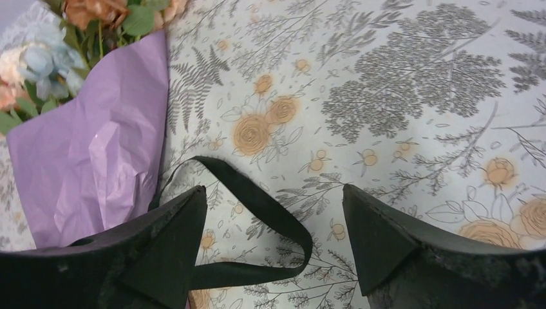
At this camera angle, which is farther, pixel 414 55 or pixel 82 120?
pixel 82 120

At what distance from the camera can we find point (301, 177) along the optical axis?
0.859ft

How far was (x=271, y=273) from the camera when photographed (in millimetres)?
237

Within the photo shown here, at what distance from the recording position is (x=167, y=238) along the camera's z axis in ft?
0.320

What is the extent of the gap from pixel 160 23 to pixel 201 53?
0.208 feet

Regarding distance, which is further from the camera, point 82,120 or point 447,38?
point 82,120

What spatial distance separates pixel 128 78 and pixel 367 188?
27.6cm

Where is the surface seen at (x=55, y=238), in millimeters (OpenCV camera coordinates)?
(-259, 95, 322)

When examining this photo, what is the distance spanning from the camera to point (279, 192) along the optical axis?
267 mm

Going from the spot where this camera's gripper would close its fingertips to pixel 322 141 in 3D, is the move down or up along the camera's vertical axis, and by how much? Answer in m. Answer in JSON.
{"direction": "up", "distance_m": 0.033}

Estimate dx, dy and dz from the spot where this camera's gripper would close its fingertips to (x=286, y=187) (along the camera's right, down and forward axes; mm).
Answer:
(11, 10, 116)

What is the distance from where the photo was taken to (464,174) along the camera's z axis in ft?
0.703

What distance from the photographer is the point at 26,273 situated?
0.154ft

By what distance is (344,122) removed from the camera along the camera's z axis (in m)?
0.258

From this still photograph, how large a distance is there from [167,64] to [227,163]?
0.553 feet

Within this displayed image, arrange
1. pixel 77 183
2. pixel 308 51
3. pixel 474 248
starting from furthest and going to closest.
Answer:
pixel 77 183, pixel 308 51, pixel 474 248

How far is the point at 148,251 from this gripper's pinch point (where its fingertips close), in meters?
0.076

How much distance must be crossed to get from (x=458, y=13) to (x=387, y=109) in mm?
102

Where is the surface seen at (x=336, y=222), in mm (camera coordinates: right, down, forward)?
(53, 56, 242)

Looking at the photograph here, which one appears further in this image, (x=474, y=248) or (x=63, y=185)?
(x=63, y=185)

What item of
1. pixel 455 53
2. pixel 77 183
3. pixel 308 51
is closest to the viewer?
pixel 455 53

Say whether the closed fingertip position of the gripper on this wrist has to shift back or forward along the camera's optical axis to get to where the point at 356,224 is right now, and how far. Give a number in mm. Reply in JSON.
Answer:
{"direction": "back", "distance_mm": 23}

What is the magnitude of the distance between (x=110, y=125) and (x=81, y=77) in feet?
0.338

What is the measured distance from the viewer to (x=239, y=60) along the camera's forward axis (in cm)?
31.6

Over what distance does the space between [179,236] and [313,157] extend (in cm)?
17.1

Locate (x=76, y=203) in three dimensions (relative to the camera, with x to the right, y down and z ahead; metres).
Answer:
(-0.230, 0.052, 0.317)

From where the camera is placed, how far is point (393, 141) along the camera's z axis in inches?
9.39
